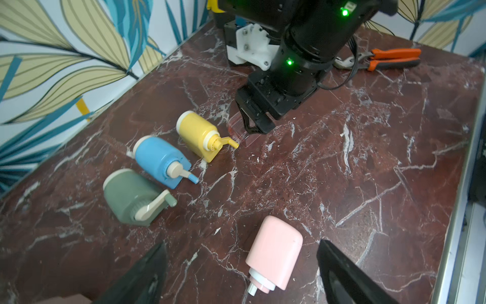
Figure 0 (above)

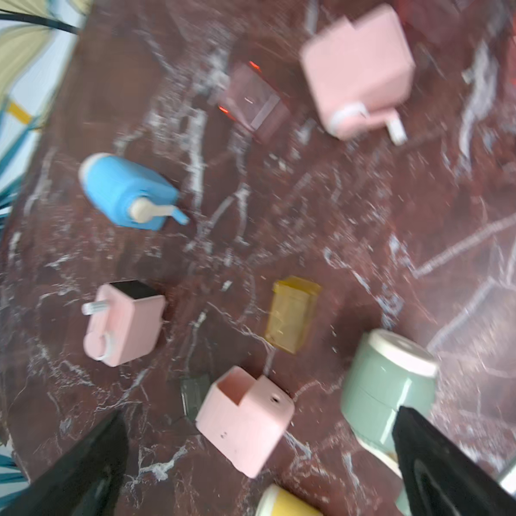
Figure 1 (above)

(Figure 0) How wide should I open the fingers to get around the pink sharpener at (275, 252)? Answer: Around 5.5cm.
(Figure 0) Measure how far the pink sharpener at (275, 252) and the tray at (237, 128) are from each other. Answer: Around 24.2cm.
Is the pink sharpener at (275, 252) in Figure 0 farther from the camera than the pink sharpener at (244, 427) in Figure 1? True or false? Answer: False.
